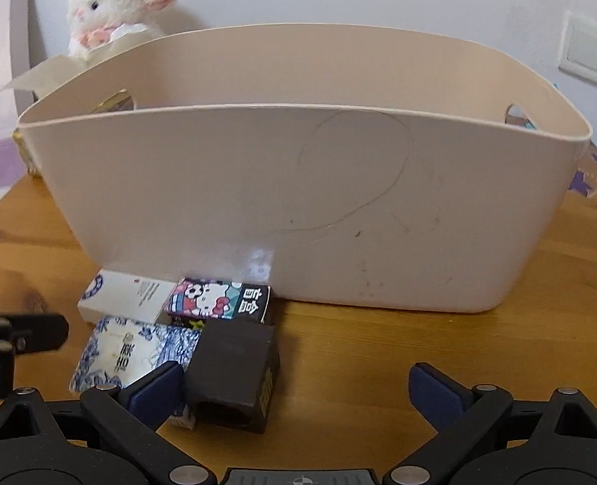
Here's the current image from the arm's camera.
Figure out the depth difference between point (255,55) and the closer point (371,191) 15.3 centimetres
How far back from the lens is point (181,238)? 17.4 centimetres
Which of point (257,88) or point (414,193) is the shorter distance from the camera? point (414,193)
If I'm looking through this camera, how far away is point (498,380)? 16.2 centimetres
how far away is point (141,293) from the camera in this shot 19.5 centimetres
